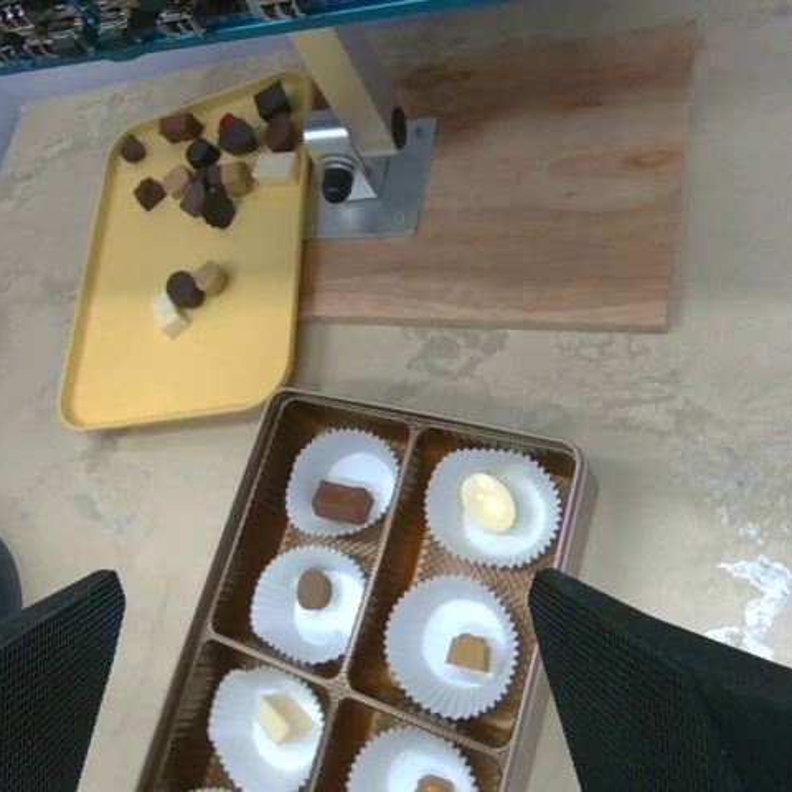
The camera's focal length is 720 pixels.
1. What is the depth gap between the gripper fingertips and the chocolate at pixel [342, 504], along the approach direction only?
Close to 8.3 in.
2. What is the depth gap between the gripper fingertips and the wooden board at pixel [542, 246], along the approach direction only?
Close to 12.9 in.
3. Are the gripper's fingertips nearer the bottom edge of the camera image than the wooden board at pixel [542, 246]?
Yep.
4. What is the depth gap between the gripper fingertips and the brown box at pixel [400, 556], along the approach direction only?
Close to 6.6 in.
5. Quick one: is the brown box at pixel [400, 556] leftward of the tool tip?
Nope.
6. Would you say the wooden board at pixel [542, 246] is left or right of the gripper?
It's right for the wooden board at pixel [542, 246].
